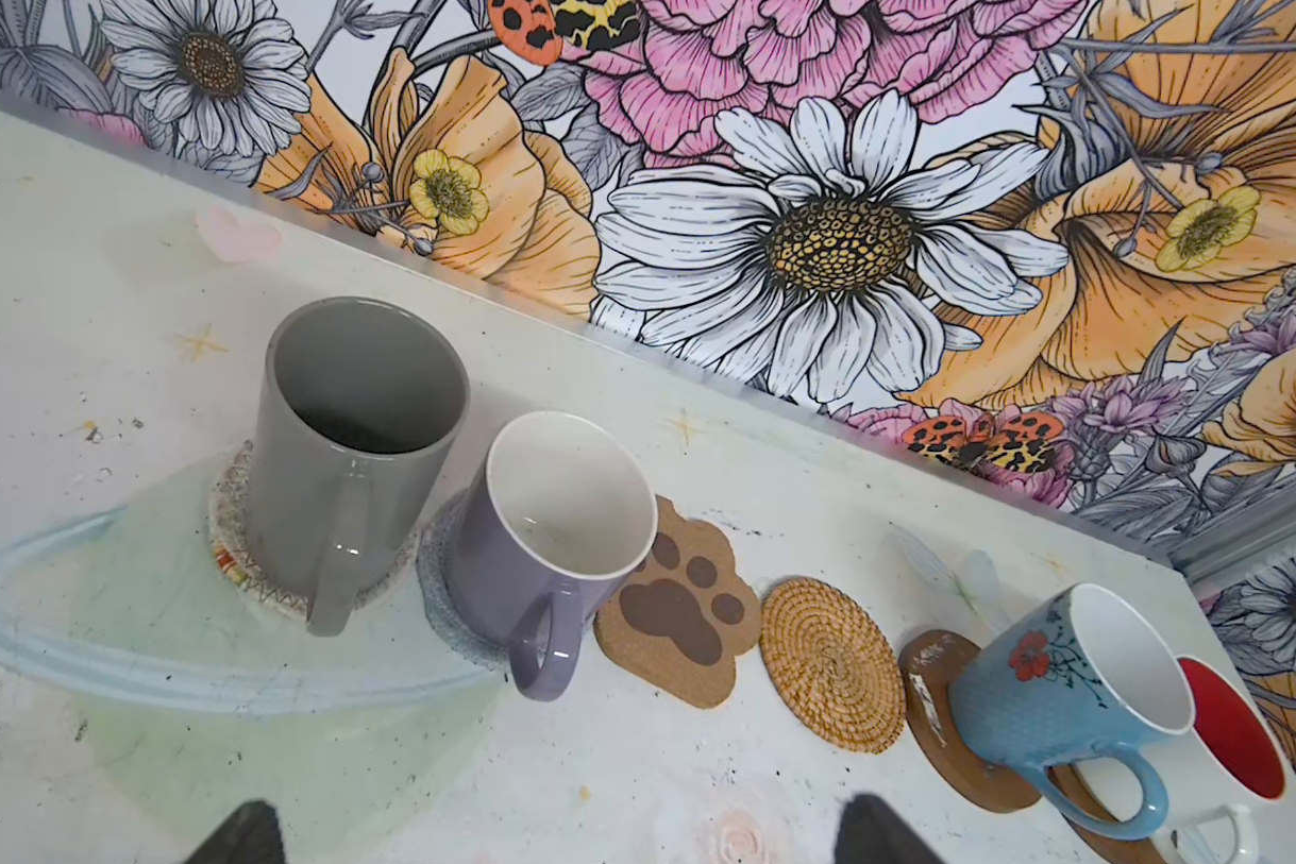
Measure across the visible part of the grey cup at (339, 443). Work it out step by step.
Actual span ≈ 14.2 cm
Edge pixels: (273, 601), (398, 307)
Apparent span = √((398 − 273)² + (601 − 307)²) = 319 px
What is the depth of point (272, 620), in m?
0.34
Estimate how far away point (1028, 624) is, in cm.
42.3
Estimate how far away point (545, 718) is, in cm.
36.3
